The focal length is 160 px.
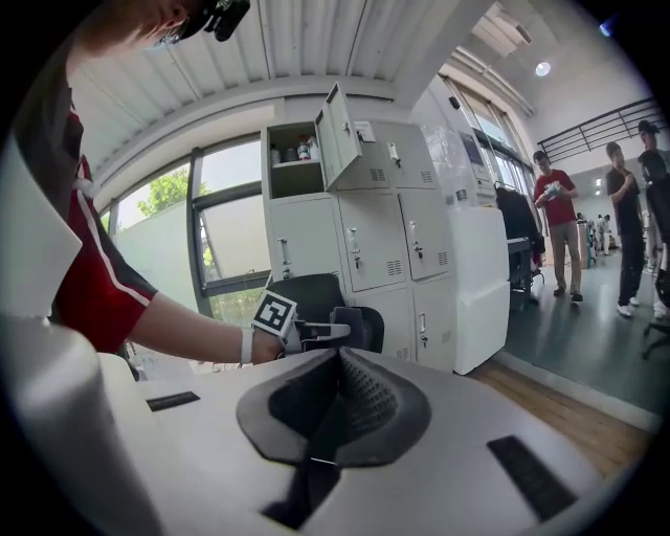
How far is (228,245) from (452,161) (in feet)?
6.540

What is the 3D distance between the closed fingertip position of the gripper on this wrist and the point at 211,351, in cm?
24.0

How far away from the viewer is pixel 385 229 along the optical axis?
0.707 m

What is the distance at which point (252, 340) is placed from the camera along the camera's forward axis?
23.3 cm

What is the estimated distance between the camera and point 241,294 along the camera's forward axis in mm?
1377

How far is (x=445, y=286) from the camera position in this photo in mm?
770

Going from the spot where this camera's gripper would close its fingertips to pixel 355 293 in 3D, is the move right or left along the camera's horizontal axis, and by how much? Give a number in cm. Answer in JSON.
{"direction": "right", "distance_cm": 9.1}

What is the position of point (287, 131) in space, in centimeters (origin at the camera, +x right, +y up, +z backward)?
(-26.3, 75.2, -67.8)

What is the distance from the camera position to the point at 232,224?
1.374m

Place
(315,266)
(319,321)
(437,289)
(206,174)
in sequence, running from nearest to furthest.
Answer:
(319,321), (315,266), (437,289), (206,174)

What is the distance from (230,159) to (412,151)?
5.773ft

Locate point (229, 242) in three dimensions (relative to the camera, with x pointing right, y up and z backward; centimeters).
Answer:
(-104.7, 27.9, -138.7)

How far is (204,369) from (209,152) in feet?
7.453

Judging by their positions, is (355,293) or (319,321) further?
(355,293)

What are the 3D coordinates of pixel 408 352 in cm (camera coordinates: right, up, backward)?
(38.4, -43.3, -74.9)

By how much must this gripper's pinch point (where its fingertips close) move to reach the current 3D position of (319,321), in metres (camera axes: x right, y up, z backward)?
(-0.050, -0.125, -0.429)

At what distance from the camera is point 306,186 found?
89.8cm

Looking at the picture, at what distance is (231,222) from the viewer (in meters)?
1.370

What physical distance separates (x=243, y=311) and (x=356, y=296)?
1.245 meters

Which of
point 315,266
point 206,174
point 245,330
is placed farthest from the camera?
point 206,174

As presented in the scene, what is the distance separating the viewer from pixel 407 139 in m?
0.724

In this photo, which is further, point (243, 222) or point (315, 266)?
point (243, 222)

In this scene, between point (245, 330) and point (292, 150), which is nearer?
point (245, 330)

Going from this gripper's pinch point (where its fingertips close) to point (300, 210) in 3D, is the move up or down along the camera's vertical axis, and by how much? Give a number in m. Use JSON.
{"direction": "up", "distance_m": 0.310}

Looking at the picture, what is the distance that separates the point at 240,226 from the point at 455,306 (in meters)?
1.851

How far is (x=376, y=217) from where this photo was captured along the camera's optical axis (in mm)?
699

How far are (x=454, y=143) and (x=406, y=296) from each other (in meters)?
1.174
